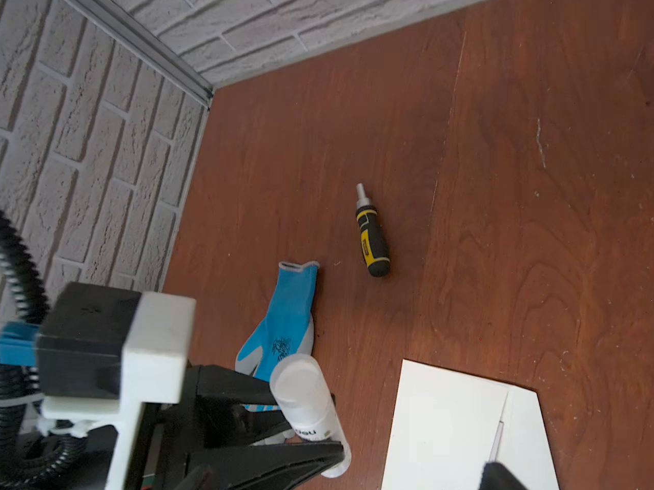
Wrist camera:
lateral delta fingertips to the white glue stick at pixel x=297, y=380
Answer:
2.2 centimeters to the left.
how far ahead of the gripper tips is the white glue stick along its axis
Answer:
7.0 centimeters.
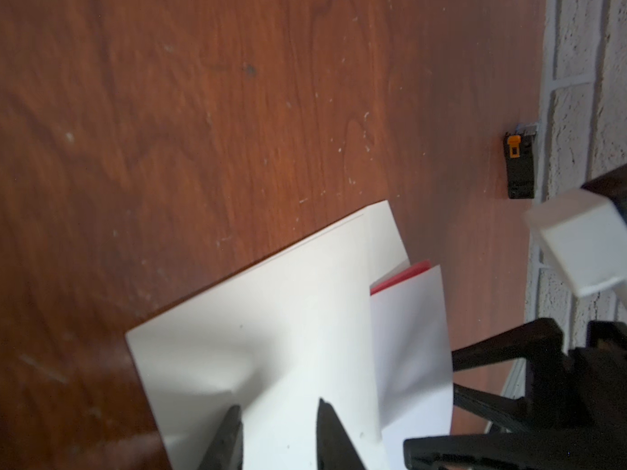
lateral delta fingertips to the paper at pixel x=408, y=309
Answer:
7.2 centimeters to the right.
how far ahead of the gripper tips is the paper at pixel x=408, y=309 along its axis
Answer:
7.3 centimeters.
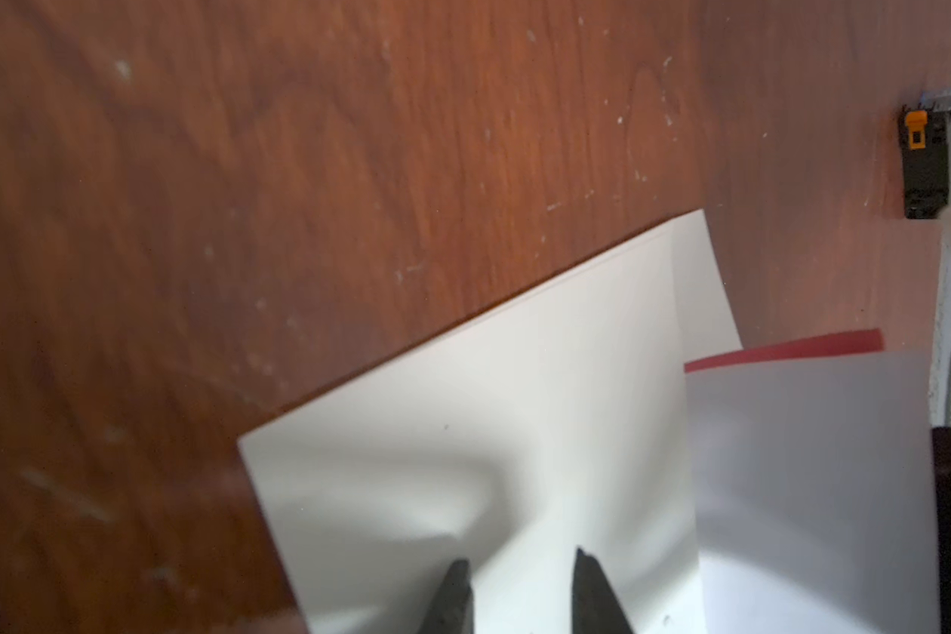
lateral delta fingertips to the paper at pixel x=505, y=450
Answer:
0.3 centimeters to the left.
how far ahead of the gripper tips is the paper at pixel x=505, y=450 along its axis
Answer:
1.7 centimeters.
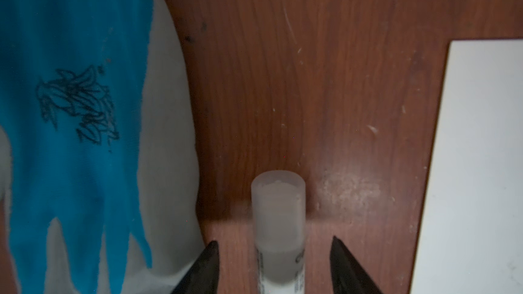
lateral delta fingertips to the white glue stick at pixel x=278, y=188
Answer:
0.2 centimeters to the right.
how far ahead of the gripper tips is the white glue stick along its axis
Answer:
1.1 centimeters.
